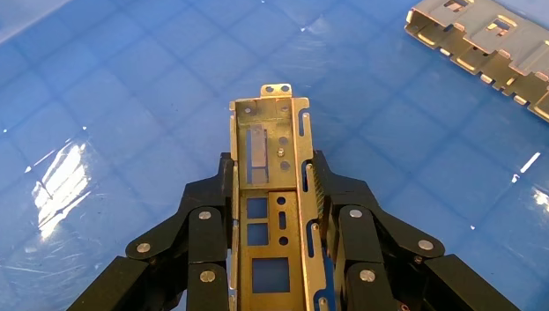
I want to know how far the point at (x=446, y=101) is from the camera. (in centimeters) 19.5
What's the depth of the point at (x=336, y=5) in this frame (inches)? 9.1
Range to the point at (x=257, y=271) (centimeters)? 15.7
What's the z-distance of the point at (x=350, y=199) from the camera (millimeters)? 130
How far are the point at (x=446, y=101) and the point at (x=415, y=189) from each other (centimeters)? 5.2
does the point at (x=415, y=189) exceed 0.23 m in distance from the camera no
